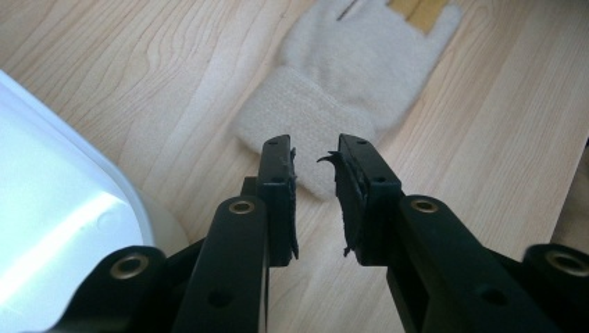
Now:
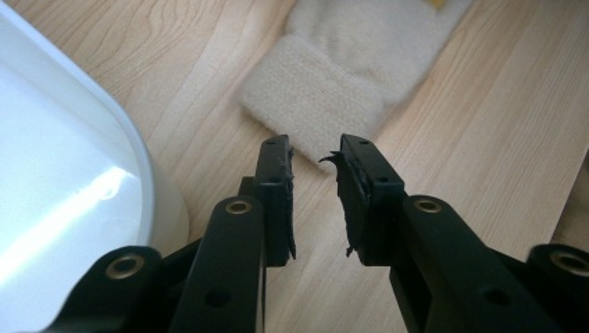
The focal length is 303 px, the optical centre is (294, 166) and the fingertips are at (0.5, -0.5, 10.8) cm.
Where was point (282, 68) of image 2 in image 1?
[276, 100]
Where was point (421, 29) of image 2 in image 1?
[410, 55]
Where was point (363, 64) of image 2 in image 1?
[354, 93]
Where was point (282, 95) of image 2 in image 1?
[277, 126]
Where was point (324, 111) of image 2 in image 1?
[318, 141]
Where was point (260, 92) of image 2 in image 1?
[255, 124]
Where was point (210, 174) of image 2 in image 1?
[210, 204]
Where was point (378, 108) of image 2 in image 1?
[370, 135]
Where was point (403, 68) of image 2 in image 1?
[394, 94]
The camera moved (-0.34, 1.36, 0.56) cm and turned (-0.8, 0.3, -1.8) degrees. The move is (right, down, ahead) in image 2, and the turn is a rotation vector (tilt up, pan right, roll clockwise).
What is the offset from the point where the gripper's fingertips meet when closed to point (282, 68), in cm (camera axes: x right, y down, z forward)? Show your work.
Same point in image 1: (276, 100)
Lens distortion: small
With the camera's turn undone = (276, 100) rotated by (0.8, -0.3, 1.8) degrees = (277, 95)
Disparity in y = 95 - 68 = 27 px
Pixels from centre = 95 - 166 = -71 px
Depth = (focal length * move down - pixels from centre * move ahead) / disparity = (303 * 1.36 - (-71) * 0.56) / 27 = (412.08 - (-39.76)) / 27 = 451.84 / 27 = 16.7 cm
Right of the camera = (x - centre x) * depth / focal length = (282 - 294) * 16.7 / 303 = -0.7 cm
Down from the camera = (y - centre y) * depth / focal length = (68 - 166) * 16.7 / 303 = -5.4 cm
From the fingertips = (right, down, depth) - fingertips = (-0.7, -5.4, 16.7) - (0.5, -0.5, 10.8) = (-1.2, -4.9, 5.9) cm
Would the fingertips close on that exact spot? no
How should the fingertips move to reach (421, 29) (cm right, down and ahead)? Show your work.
Same point in image 1: (410, 55)
Lens distortion: small
With the camera's turn undone = (410, 55) rotated by (0.8, -0.3, 1.8) degrees = (412, 54)
Disparity in y = 54 - 29 = 25 px
Pixels from centre = 54 - 166 = -112 px
Depth = (focal length * move down - pixels from centre * move ahead) / disparity = (303 * 1.36 - (-112) * 0.56) / 25 = (412.08 - (-62.72)) / 25 = 474.8 / 25 = 19.0 cm
Right of the camera = (x - centre x) * depth / focal length = (421 - 294) * 19.0 / 303 = 8.0 cm
Down from the camera = (y - centre y) * depth / focal length = (29 - 166) * 19.0 / 303 = -8.6 cm
From the fingertips = (right, down, depth) - fingertips = (8.0, -8.6, 19.0) - (0.5, -0.5, 10.8) = (7.5, -8.1, 8.2) cm
Would the fingertips close on that exact spot? no
